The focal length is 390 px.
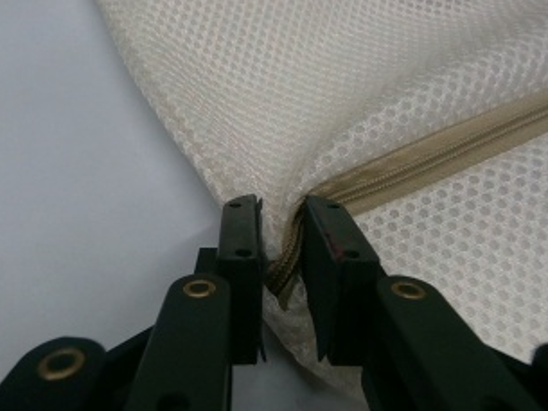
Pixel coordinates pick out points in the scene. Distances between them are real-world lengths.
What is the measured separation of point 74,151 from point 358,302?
11.2 centimetres

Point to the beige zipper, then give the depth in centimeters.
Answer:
[455,142], 12.6 centimeters

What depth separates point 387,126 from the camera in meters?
0.117

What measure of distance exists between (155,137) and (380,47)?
4.00 inches

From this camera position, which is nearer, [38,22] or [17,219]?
[17,219]

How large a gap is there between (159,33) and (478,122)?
0.406 ft

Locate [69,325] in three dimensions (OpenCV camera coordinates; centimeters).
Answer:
(-5.8, 3.4, 10.5)

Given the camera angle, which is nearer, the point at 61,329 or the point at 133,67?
the point at 61,329

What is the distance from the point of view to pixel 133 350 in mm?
64

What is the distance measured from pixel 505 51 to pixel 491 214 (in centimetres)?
7.0

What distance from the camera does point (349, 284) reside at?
77mm

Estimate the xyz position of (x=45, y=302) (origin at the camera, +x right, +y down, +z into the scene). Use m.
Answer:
(-0.067, 0.028, 0.108)

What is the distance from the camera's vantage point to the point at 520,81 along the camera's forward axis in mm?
140

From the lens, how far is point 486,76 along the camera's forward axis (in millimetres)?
134

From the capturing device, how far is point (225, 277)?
0.248 feet

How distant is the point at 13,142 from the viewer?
13.4 centimetres

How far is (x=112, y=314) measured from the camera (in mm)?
108

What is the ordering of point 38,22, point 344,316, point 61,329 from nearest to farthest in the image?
1. point 344,316
2. point 61,329
3. point 38,22
